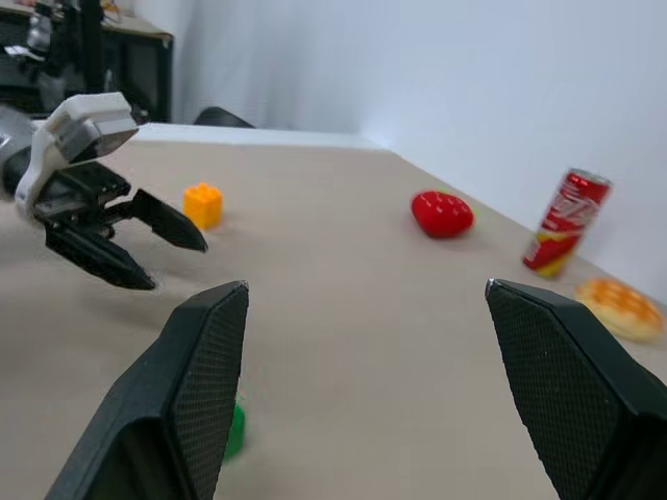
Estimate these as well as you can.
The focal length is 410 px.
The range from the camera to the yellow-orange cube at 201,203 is 44.1 centimeters.
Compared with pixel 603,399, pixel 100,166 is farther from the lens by 25.7 centimeters.
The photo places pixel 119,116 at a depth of 27.9 centimeters.
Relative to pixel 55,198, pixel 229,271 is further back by 11.8 centimeters.
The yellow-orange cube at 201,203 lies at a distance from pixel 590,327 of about 41.8 centimeters.
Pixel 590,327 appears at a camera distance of 7.1 centimeters.
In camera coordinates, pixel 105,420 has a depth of 5.8 centimeters.
